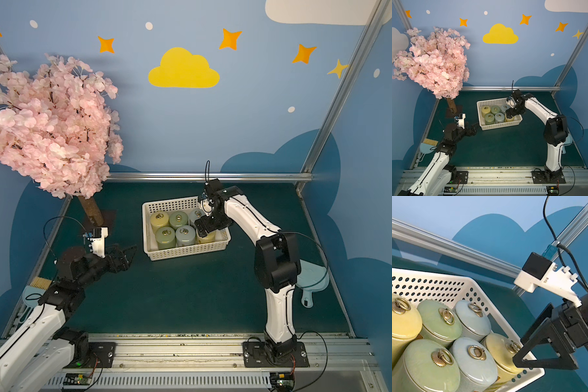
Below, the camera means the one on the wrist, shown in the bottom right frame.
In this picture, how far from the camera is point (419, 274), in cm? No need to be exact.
38 cm.
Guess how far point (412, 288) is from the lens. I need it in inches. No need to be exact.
15 in.
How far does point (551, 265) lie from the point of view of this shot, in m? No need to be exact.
0.32 m.
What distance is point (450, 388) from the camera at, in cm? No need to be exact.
23 cm.
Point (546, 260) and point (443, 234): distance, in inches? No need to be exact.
14 in.
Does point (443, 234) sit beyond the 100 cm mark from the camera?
No.
